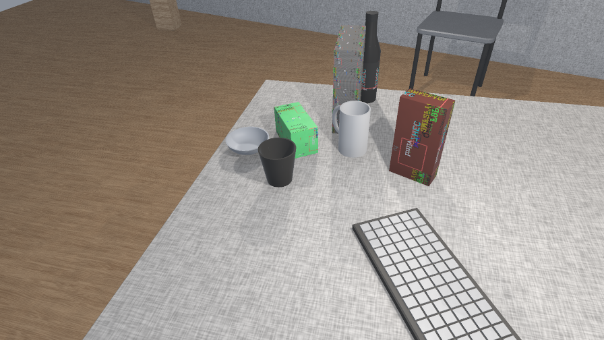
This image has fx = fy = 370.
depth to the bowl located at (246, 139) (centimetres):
89.9
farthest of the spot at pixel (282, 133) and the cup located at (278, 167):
spot at pixel (282, 133)
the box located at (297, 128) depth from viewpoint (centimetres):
81.2
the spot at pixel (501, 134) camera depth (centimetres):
89.3
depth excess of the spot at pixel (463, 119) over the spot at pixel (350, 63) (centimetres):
15.2
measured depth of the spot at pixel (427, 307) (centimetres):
53.4
